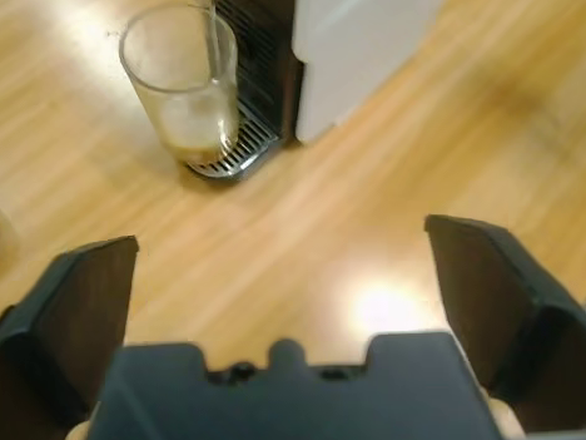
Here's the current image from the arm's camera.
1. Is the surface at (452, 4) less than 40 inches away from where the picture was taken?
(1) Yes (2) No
(1)
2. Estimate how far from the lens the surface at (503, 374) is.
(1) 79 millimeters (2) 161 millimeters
(1)
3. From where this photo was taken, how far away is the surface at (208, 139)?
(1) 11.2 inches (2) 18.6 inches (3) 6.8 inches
(1)
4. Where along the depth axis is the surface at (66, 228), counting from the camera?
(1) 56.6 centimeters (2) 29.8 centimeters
(2)
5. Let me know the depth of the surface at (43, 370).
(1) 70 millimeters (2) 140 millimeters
(1)
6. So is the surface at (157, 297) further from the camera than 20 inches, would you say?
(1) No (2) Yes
(1)
